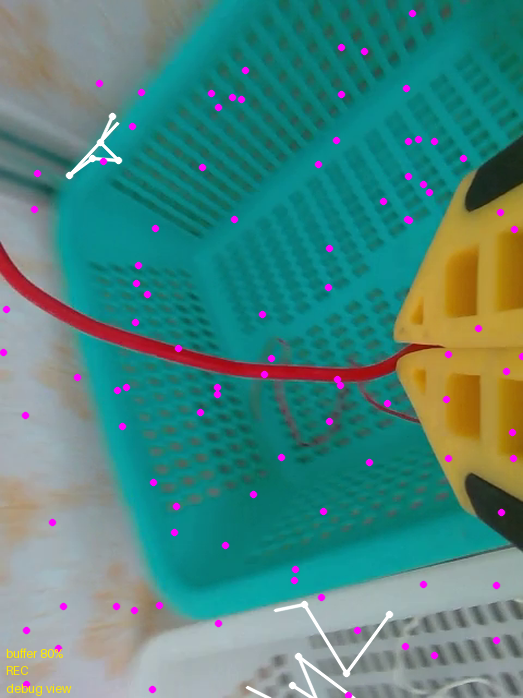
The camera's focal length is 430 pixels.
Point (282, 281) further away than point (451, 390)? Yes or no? yes
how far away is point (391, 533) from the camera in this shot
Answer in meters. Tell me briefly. About 0.150 meters from the camera.
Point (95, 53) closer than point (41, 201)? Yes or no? yes
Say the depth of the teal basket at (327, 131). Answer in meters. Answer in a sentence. It's about 0.275 meters away.
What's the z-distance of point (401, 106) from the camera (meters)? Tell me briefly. 0.258 meters, roughly.
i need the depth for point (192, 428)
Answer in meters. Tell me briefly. Depth: 0.264 meters.
